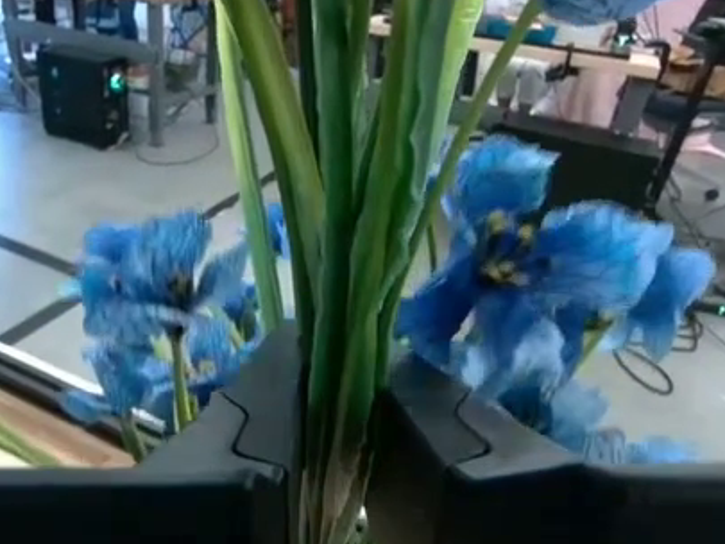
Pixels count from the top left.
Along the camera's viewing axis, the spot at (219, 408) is 6.9 centimetres out.
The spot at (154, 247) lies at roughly 13.6 centimetres from the camera.
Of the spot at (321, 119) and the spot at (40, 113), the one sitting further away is the spot at (40, 113).
